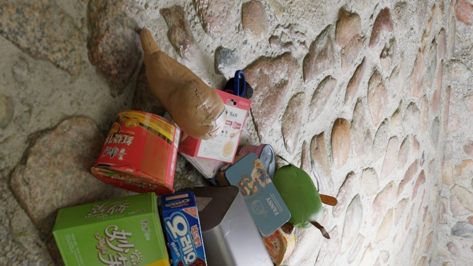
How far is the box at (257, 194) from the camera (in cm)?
110.1
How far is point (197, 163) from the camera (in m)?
0.995
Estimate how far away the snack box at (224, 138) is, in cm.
97.5
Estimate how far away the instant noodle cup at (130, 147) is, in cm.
87.3
